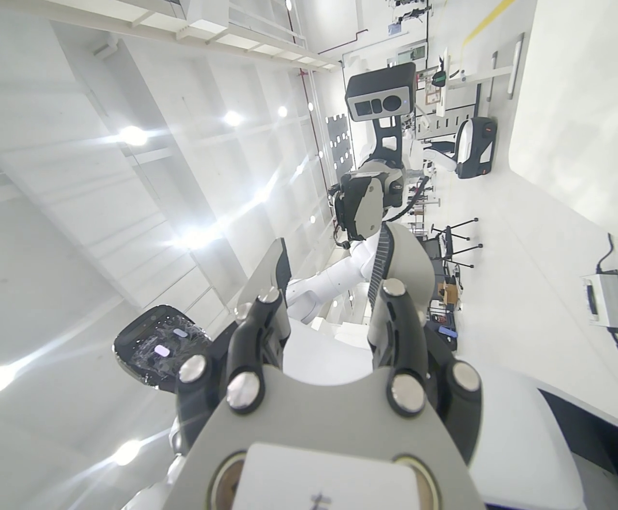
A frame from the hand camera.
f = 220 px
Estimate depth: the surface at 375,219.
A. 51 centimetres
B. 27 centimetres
B
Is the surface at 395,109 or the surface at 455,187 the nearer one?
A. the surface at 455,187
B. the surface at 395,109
B
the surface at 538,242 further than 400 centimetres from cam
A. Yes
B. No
B
